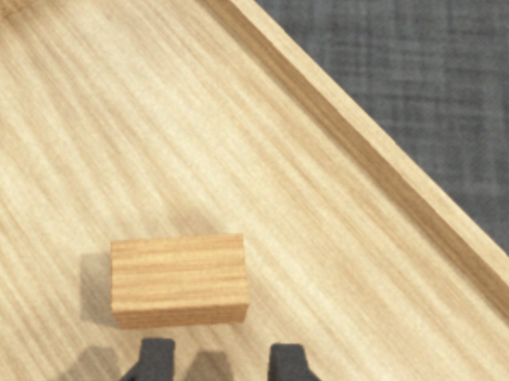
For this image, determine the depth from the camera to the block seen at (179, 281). Approximately 19.6 cm.
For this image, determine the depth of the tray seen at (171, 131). Approximately 25.3 cm.
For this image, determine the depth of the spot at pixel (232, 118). Approximately 25.8 cm.
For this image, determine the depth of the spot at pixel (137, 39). Approximately 27.1 cm.
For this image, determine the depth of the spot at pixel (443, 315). Approximately 23.1 cm.
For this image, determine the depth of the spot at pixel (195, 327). Approximately 22.1 cm.
